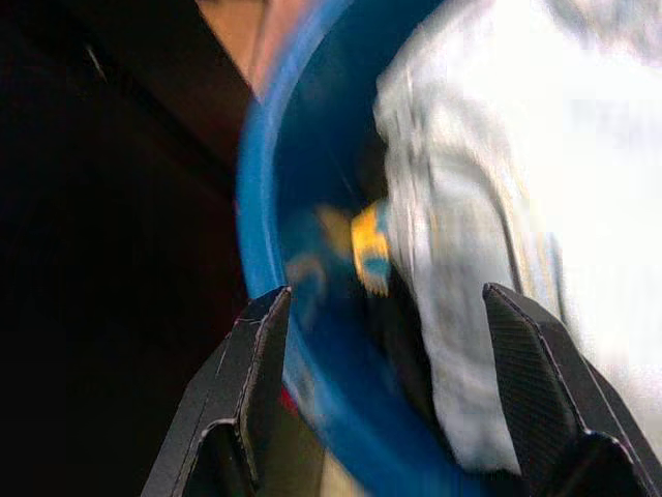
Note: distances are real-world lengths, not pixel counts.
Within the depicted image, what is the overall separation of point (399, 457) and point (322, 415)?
0.094 feet

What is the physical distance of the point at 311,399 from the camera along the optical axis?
140 mm

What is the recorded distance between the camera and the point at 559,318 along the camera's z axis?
12.3 centimetres

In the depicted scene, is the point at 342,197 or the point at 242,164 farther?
the point at 342,197

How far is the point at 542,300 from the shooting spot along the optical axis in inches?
5.03

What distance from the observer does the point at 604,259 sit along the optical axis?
12.0cm

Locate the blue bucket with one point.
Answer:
(317, 309)

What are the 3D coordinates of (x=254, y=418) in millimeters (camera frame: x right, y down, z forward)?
(-15, 31, 78)

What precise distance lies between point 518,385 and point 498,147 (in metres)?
0.086

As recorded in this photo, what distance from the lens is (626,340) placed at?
0.111 meters

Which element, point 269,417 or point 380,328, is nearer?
point 269,417

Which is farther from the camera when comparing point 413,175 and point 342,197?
point 342,197

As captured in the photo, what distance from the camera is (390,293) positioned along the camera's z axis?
219 millimetres

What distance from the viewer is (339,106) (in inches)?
8.54

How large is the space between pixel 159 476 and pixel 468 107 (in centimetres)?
14.8

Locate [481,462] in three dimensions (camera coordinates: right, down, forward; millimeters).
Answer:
(52, 76, 153)

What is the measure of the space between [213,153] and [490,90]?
0.752 feet

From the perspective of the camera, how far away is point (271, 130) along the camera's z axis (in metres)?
0.170
